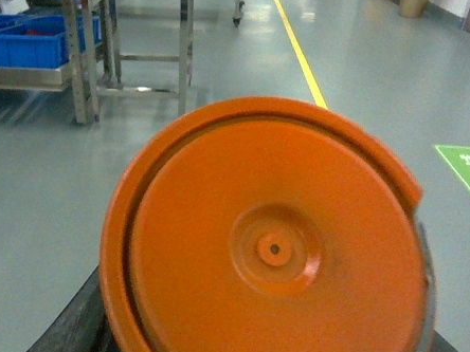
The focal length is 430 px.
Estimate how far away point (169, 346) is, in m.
0.065
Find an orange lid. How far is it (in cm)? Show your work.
Pixel: (263, 266)
Endpoints: (102, 245), (419, 245)
Apparent size = 419 - 102 = 317 px
Physical size ≈ 5.0 cm
Depth = focal length · physical size / apparent size = 430 · 5.0 / 317 = 6.8 cm
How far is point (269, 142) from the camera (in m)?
0.066
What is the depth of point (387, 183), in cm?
6.6
